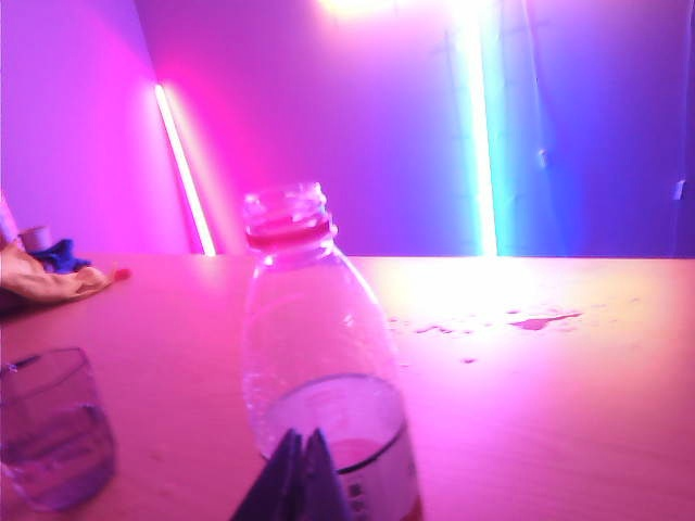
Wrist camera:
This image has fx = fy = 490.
Estimate how far from the lens pixel 279,27 is. No need to be exact. ~7 feet
Depth check: which is nearer the camera, pixel 22,132 or pixel 162,52? Pixel 22,132
I need to know: is pixel 17,465 nearer the camera than pixel 207,198 is? Yes
Is pixel 675,174 less than 10 feet from the camera? Yes
Pixel 672,220 from pixel 207,198, distance? No need to be exact. ~7 feet
Estimate how far from the lens pixel 672,220 is. No need to be exact. ~5 feet
